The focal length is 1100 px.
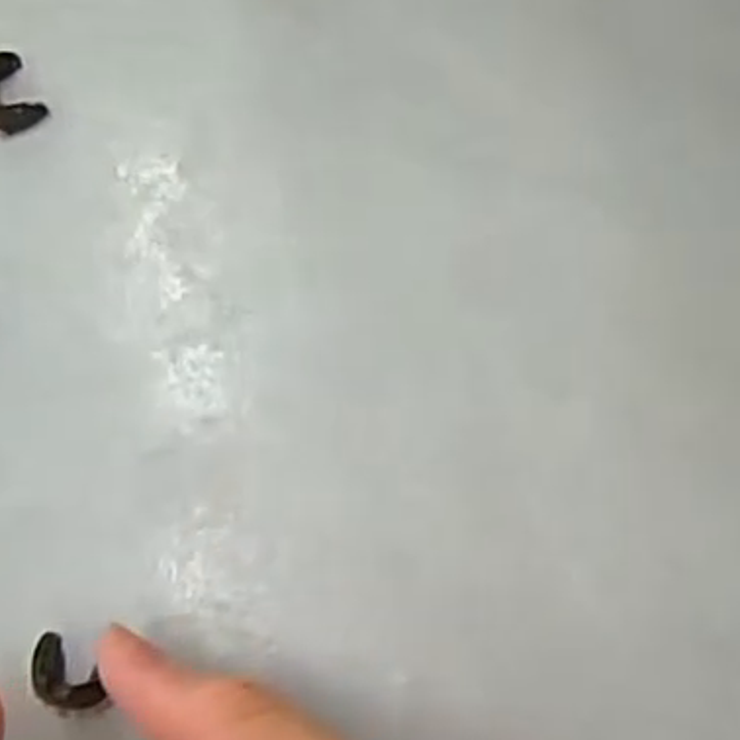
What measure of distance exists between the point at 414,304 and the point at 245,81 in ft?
0.191

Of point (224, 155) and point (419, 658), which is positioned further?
point (224, 155)

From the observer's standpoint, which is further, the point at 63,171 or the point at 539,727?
the point at 63,171

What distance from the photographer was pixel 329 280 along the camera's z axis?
21.9 centimetres

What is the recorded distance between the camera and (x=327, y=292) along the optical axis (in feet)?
0.716

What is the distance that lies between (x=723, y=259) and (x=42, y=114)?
0.140 meters

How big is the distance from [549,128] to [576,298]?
0.036 metres

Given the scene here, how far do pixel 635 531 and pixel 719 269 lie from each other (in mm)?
55

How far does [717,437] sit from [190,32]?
0.134 metres

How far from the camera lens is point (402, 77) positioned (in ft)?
0.746

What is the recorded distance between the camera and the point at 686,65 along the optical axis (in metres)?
0.220

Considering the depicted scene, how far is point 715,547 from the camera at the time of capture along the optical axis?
201 millimetres

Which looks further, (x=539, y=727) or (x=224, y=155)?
(x=224, y=155)

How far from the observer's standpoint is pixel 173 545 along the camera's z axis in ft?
0.688

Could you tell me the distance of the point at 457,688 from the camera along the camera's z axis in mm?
199

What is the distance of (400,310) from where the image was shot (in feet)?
0.708

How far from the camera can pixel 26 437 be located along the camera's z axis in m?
0.217

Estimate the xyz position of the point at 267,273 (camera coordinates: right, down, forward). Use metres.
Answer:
(-0.020, -0.019, 0.220)

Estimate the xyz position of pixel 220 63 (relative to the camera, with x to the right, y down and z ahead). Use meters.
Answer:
(-0.030, -0.062, 0.230)

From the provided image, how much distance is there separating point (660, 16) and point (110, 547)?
0.151 meters

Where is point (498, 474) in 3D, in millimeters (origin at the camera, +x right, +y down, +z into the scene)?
(25, 20, 208)
